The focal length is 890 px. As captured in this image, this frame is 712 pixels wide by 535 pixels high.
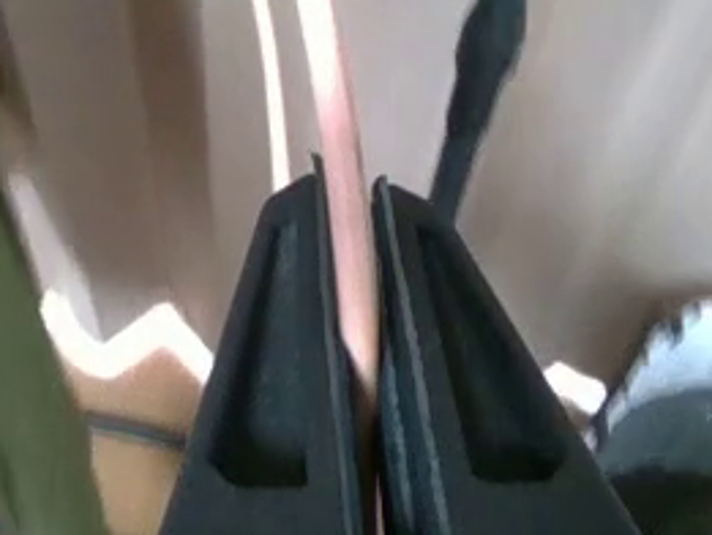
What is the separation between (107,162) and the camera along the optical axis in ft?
2.699

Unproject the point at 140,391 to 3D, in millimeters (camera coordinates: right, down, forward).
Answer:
(-260, 150, 1050)

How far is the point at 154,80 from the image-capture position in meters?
0.737

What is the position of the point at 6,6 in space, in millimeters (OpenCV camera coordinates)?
(-273, -203, 664)

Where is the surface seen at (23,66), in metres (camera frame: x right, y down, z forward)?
(-0.280, -0.168, 0.718)

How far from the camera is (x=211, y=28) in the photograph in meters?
0.674

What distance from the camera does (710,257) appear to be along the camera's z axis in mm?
887

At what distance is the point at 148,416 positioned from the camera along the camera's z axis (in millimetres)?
1038

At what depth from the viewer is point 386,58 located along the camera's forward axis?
71.3 centimetres

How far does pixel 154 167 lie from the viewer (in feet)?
2.776

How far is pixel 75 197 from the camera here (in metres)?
0.871

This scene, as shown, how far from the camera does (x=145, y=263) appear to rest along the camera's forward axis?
0.986m
